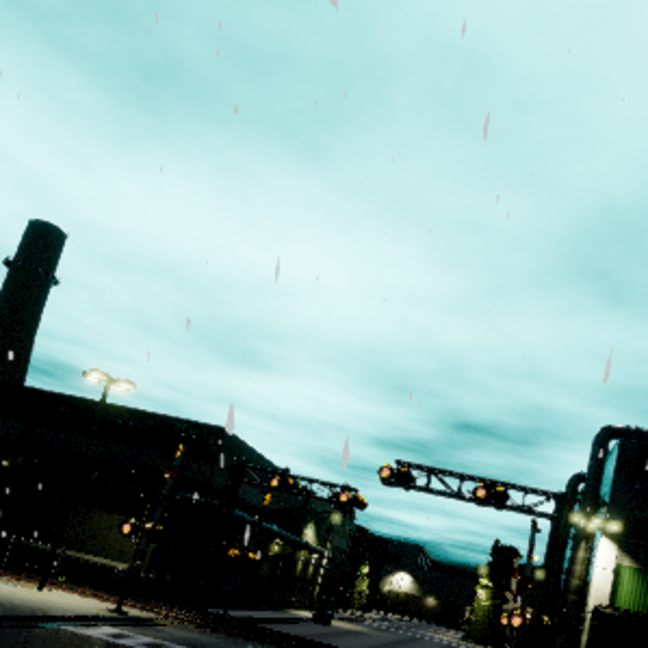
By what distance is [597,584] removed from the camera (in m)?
34.3

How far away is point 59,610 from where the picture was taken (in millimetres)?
25190

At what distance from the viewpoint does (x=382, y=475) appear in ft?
94.1

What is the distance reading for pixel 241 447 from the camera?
1814 inches

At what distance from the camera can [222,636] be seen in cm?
2909

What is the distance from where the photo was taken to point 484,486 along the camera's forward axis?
90.3 feet

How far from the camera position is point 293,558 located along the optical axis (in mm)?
60558

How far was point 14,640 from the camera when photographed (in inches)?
740

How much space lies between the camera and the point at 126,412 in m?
45.1
